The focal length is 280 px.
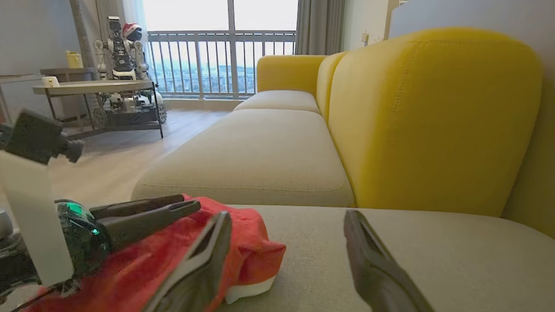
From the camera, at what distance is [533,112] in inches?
20.71

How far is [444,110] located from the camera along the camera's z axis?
543 mm

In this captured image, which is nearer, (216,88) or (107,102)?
(107,102)

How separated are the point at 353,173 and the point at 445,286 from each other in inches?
17.97

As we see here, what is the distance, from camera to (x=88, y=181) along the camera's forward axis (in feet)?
5.207

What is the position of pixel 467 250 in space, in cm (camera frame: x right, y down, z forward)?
(26.1, 12.8, 36.4)

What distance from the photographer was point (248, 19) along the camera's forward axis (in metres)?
3.868

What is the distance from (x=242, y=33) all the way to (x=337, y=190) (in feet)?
12.024

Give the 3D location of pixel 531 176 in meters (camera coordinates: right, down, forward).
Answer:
(0.513, 0.039, 0.545)

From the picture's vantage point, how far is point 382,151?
0.601m

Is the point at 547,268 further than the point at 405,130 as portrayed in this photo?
No

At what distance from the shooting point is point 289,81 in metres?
2.918

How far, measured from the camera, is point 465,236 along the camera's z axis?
401mm

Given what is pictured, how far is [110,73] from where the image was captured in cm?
281.6

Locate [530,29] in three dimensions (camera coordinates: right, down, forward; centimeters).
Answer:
(52.3, -26.2, 59.1)

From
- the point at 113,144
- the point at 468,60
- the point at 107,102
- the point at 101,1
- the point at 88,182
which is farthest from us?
the point at 101,1

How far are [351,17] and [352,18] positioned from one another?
3.10 inches

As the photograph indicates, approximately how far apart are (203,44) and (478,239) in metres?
4.132

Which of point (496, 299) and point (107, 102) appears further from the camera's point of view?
point (107, 102)

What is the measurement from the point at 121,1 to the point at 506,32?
4161 millimetres

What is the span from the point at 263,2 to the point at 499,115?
12.416 feet

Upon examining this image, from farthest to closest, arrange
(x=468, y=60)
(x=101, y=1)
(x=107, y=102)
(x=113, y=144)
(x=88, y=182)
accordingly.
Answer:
(x=101, y=1) → (x=107, y=102) → (x=113, y=144) → (x=88, y=182) → (x=468, y=60)

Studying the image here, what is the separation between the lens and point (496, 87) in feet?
1.712
